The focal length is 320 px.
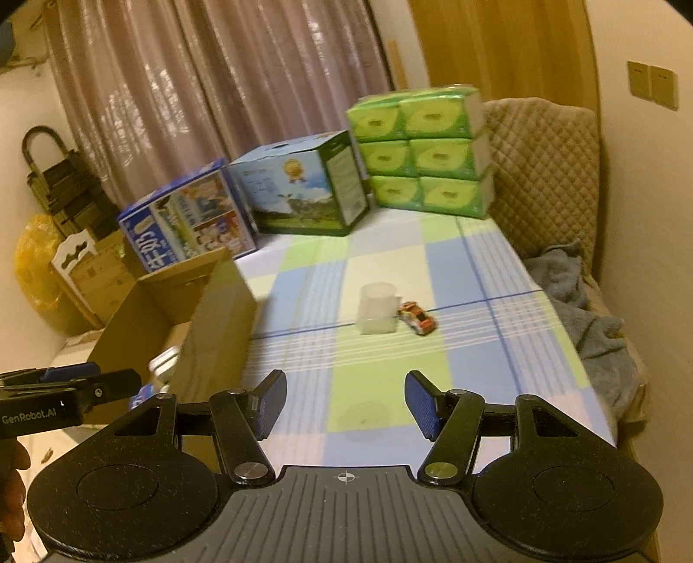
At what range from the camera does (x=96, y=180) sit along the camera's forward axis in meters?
1.574

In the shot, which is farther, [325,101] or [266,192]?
[325,101]

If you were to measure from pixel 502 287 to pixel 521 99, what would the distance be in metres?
0.514

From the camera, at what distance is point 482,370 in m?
0.355

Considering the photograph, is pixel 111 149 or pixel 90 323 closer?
pixel 90 323

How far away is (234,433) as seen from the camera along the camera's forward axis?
7.1 centimetres

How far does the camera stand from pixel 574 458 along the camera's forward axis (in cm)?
5.2

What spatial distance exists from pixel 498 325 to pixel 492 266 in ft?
0.426

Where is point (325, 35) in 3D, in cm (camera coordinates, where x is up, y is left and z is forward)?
(119.7, 8.7, 111.1)

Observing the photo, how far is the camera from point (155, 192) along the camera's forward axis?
63.0cm

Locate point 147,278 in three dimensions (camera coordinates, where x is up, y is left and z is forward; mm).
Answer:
(39, 370, 527)

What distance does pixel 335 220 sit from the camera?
659mm

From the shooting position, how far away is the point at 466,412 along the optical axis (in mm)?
80

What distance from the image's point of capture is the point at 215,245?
708 millimetres

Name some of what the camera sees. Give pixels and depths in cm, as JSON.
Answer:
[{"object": "grey cloth", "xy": [581, 303], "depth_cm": 67.4}, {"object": "small toy car", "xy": [417, 318], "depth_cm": 42.9}, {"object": "translucent plastic cup", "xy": [378, 309], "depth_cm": 47.2}]

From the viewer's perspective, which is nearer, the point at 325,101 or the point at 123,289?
the point at 123,289

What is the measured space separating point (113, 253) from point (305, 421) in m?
1.204

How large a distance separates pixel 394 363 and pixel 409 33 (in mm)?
772
